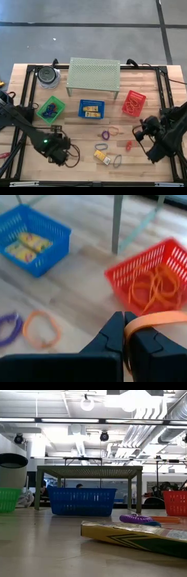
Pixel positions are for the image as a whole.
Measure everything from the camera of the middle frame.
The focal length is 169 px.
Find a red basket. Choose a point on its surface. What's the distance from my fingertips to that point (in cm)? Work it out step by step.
Where the fingertips would meet: pixel (126, 317), depth ~ 10.9 cm
Red basket: pixel (164, 280), depth ~ 31.9 cm
Forward = object depth - fingertip depth = 31.9 - 10.9 = 21.0 cm
Right of the fingertips ~ 9.1 cm
Down from the fingertips ~ -3.3 cm
Distance = sqrt(forward**2 + right**2 + down**2) = sqrt(21.0**2 + 9.1**2 + (-3.3)**2) = 23.1 cm
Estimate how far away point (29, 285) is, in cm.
32.1
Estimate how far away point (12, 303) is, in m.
0.299
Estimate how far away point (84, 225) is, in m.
0.416
